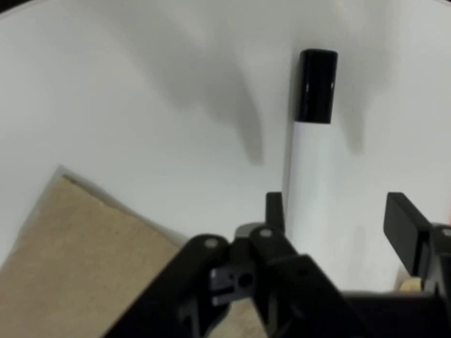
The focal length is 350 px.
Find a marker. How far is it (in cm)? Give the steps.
Location: (308, 194)
Endpoints: (303, 244), (320, 49)
Size in the image = √((320 − 303)² + (244 − 49)²) = 196 px
Physical size ≈ 10.3 cm
Distance = focal length × physical size ÷ size in the image = 350 × 10.3 ÷ 196 = 18.4 cm
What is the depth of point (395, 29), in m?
0.175
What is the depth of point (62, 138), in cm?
17.3
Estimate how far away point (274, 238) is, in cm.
12.1
